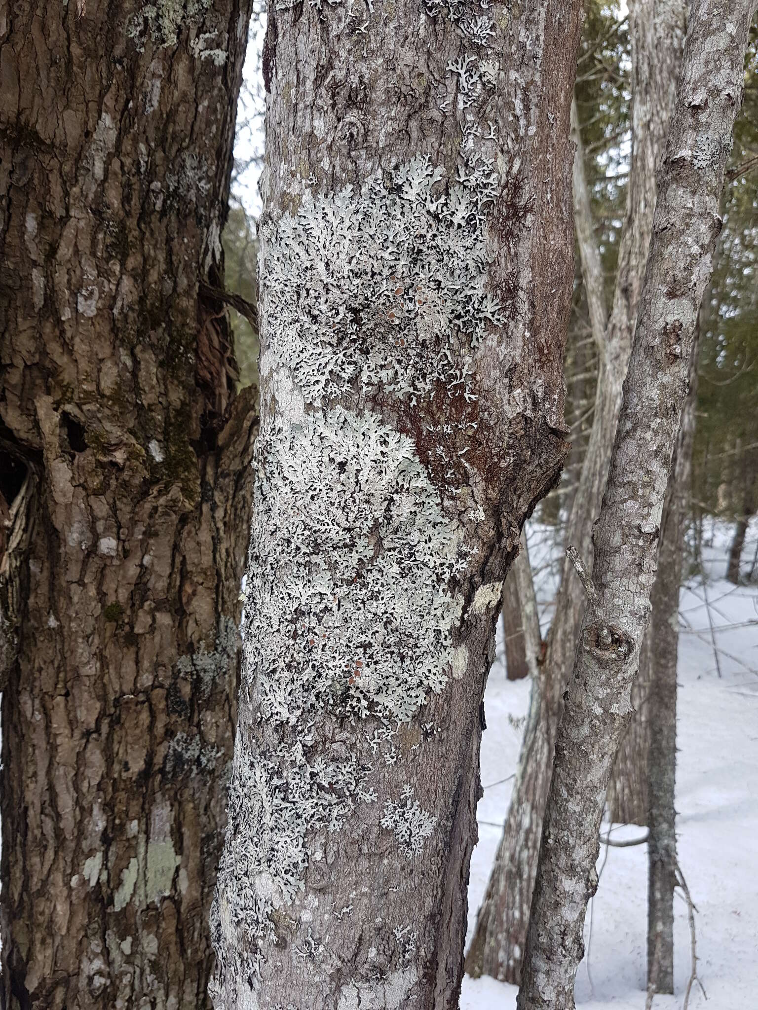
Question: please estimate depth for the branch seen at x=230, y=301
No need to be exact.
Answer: approximately 83 centimetres

